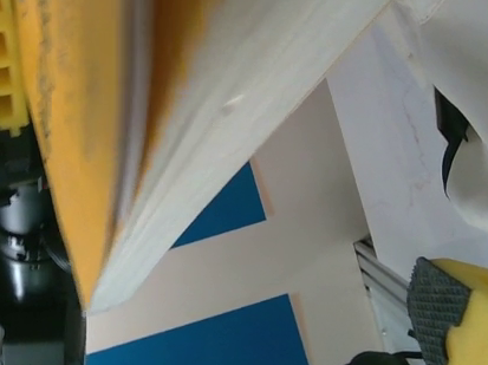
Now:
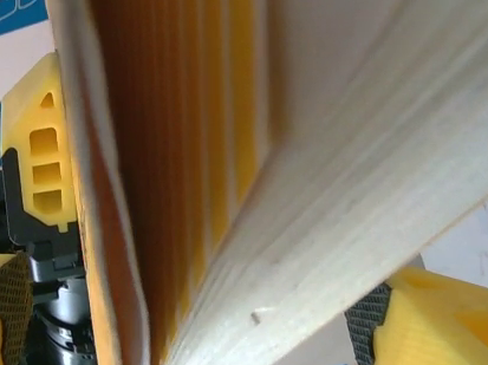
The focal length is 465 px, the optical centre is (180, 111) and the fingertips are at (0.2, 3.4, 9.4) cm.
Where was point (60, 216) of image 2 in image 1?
[12, 121]
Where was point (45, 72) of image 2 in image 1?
out of view
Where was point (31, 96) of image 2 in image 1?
out of view
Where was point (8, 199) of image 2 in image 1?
out of view
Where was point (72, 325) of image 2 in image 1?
[23, 235]
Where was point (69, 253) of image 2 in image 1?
[21, 158]
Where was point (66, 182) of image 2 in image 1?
[17, 86]
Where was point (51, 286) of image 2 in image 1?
[2, 195]
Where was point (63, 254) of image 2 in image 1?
[16, 158]
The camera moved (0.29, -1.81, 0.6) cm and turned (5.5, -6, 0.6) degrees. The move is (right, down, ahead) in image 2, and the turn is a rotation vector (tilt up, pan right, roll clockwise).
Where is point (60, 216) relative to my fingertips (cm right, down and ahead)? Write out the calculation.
In image 1: (12, 121)
Lens distortion: small
Without the rotation = (12, 121) rotated by (-5.5, 6, -0.6) degrees = (65, 166)
Parallax in y = 166 - 216 = -50 px
Pixels from centre = 166 - 111 = 55 px
Depth = (focal length × move down - pixels from centre × move ahead) / parallax = (465 × (-1.81) - 55 × 0.6) / (-50) = (-841.65 - 33) / (-50) = -874.65 / (-50) = 17.5 cm
Right of the camera = (x - centre x) × depth / focal length = (60 - 180) × 17.5 / 465 = -4.5 cm
Down from the camera = (y - centre y) × depth / focal length = (216 - 111) × 17.5 / 465 = 4.0 cm
From the fingertips = (right, down, depth) - fingertips = (-4.5, 4.0, 17.5) - (0.2, 3.4, 9.4) = (-4.7, 0.6, 8.1) cm
Between the fingers? no
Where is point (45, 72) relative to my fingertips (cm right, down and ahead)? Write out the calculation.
In image 1: out of view, so can't triangulate
Depth by eye ≈ 17.2 cm
Right of the camera = (x - centre x) × depth / focal length = (45 - 180) × 17.2 / 465 = -5.0 cm
Down from the camera = (y - centre y) × depth / focal length = (72 - 111) × 17.2 / 465 = -1.4 cm
From the fingertips = (right, down, depth) - fingertips = (-5.0, -1.4, 17.2) - (0.2, 3.4, 9.4) = (-5.2, -4.8, 7.8) cm
Between the fingers? no
